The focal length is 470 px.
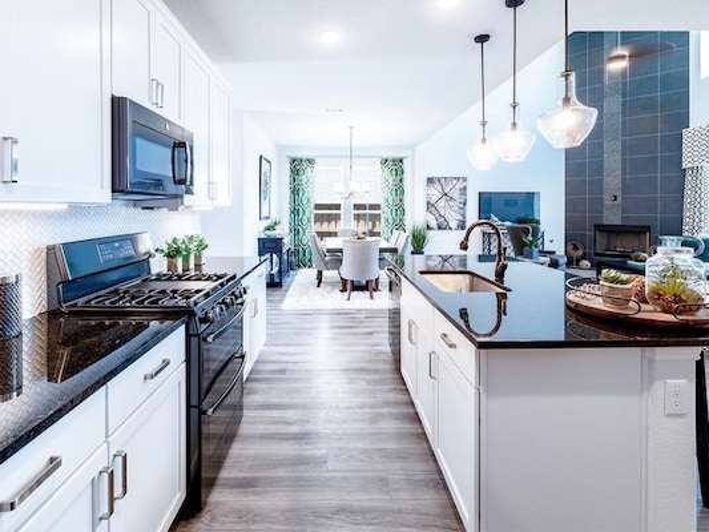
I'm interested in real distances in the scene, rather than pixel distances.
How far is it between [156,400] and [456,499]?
1.18 metres

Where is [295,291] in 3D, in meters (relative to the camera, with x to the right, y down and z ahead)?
(-0.92, 0.41, 7.39)

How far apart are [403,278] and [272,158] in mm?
6586

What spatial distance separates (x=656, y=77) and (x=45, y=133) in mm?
9520

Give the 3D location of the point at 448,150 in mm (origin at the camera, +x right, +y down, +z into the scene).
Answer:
(2025, -2476, 10268)

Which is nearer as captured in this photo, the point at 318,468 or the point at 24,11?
the point at 24,11

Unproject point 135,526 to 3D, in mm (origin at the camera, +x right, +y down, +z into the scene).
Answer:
(-653, 773, 1386)

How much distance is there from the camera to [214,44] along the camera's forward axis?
3.56 metres

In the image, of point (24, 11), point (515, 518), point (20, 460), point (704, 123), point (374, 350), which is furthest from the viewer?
point (704, 123)

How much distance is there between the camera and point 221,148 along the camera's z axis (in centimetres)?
353

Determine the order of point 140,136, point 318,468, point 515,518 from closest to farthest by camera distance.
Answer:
point 515,518 < point 140,136 < point 318,468

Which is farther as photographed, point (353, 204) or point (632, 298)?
point (353, 204)

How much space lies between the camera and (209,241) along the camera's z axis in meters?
6.19

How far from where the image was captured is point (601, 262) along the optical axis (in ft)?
27.1

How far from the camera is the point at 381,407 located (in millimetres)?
3066

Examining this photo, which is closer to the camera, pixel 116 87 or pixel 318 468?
pixel 116 87

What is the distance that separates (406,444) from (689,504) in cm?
130

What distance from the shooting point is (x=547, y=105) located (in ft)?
35.4

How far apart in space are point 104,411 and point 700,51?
9.84 m

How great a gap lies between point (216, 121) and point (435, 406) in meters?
2.46

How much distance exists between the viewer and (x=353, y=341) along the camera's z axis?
4643 mm

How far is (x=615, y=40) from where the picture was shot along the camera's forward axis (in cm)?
876

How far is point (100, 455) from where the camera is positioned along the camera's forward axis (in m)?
1.18
